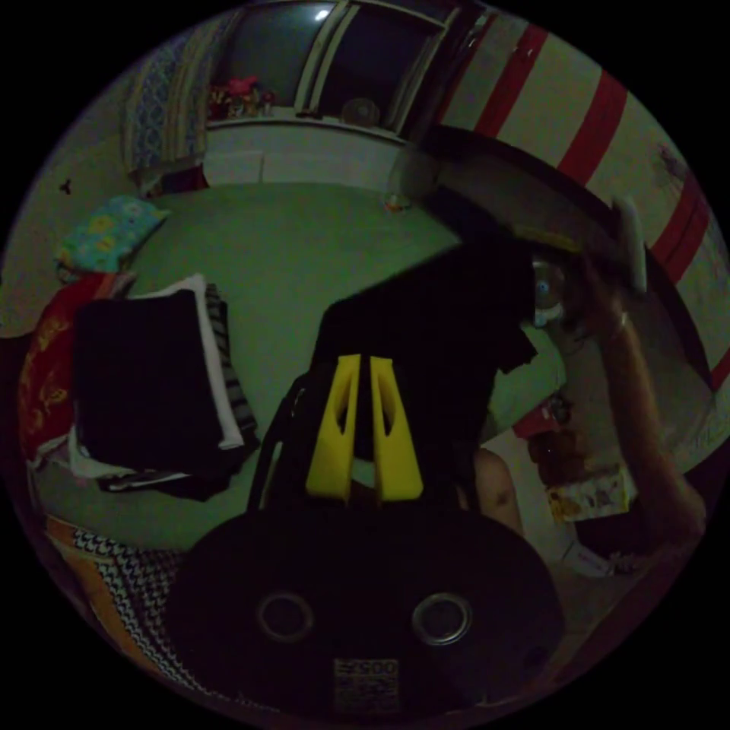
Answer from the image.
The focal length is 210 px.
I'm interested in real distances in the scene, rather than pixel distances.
point-to-point distance the spot at pixel 217,275–the spot at pixel 279,230	47.8 cm.
point-to-point distance the spot at pixel 220,500–the spot at pixel 211,340	41.0 cm.
point-to-point distance the spot at pixel 260,284–the spot at pixel 533,426	221.8 cm.
